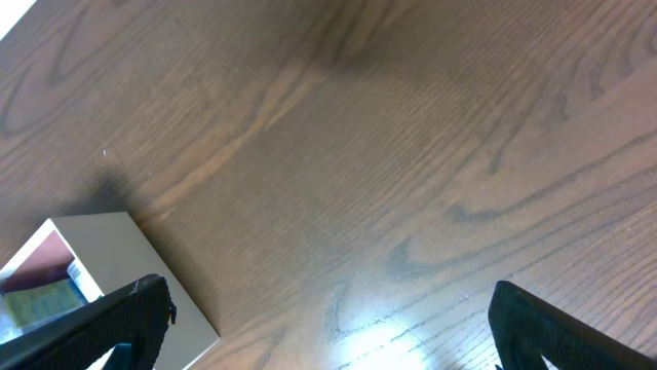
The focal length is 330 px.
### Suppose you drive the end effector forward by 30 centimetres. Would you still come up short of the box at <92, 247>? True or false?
False

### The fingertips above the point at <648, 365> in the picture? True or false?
True

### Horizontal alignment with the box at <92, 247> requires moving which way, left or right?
Left

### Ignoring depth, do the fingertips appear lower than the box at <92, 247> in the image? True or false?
True

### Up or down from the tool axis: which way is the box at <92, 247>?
Down

